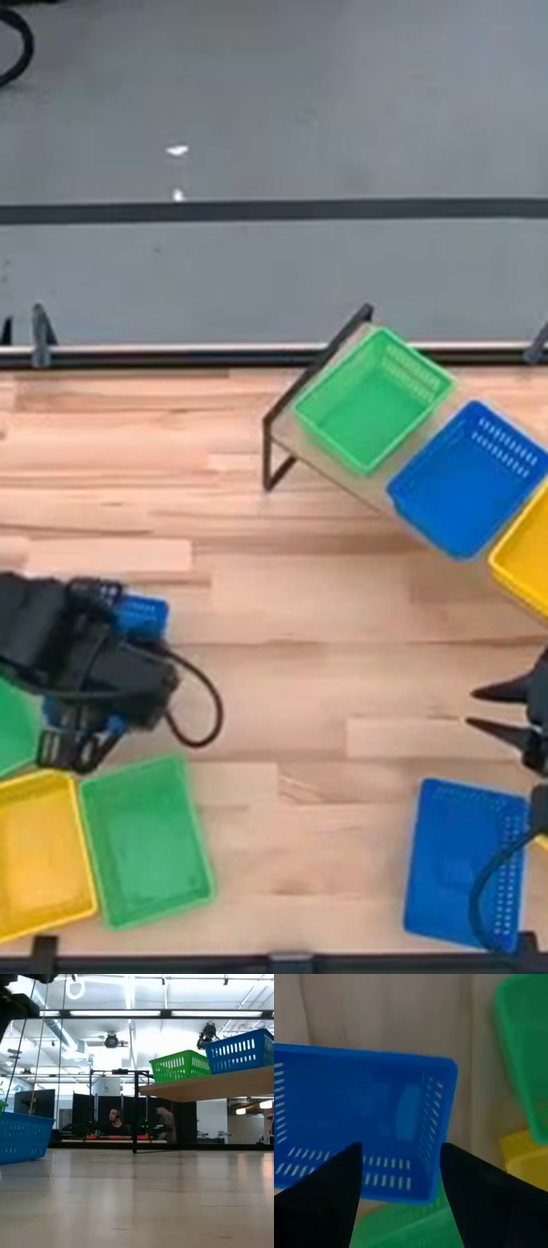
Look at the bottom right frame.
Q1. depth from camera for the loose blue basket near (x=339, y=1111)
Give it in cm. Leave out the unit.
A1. 22.0

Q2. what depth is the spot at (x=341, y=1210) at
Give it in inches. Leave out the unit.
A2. 2.6

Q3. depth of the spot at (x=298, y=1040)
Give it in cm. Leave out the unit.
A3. 20.2

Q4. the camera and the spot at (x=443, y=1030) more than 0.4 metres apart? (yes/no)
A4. no

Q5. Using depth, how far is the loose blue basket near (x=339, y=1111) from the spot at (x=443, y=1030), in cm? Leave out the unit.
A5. 11.4

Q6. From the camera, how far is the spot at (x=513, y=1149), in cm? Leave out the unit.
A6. 20.4

